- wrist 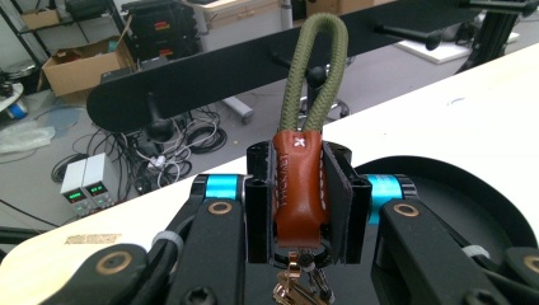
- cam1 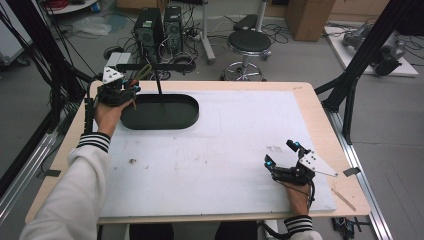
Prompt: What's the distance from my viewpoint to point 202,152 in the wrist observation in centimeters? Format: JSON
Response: {"value_cm": 152}

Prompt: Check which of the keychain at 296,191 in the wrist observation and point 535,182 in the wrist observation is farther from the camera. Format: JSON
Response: {"value": "point 535,182 in the wrist observation"}

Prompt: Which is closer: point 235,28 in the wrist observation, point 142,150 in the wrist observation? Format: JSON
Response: {"value": "point 142,150 in the wrist observation"}

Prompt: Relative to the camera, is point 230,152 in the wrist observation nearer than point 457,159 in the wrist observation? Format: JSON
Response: {"value": false}

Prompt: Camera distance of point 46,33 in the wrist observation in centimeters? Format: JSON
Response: {"value_cm": 227}

